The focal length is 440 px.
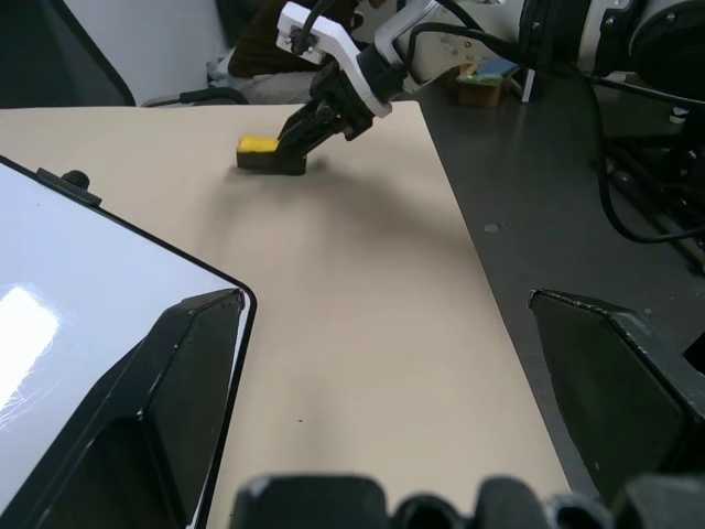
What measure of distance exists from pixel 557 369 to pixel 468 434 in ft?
0.455

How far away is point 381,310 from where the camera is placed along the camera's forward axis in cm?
27.9

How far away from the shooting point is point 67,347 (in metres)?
0.184

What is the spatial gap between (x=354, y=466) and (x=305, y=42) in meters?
0.301

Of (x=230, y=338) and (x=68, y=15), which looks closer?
(x=230, y=338)

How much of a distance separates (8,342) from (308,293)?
161 millimetres

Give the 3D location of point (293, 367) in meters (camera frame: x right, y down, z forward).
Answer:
(-0.033, 0.056, 0.242)

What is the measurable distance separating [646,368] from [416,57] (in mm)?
316

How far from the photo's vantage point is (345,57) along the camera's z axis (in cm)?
33.4

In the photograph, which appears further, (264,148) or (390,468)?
(264,148)

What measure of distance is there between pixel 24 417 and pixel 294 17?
312 millimetres

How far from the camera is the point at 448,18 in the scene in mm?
299

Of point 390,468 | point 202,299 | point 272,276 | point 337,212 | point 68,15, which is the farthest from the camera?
point 68,15

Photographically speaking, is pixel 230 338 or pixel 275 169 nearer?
pixel 230 338

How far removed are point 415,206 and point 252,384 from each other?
0.702ft

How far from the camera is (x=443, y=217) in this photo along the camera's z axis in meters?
0.364

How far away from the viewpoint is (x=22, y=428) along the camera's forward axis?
15.6 centimetres

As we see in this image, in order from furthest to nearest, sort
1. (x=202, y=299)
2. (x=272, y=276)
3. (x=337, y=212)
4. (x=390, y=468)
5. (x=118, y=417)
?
(x=337, y=212) → (x=272, y=276) → (x=390, y=468) → (x=202, y=299) → (x=118, y=417)

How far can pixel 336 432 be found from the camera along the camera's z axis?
21.3cm

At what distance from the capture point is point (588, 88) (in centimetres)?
28.1

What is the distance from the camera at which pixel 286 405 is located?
224 mm

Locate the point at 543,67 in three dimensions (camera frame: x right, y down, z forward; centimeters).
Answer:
(12.6, -13.2, 28.0)

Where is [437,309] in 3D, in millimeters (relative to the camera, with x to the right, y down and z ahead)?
(56, 27, 282)
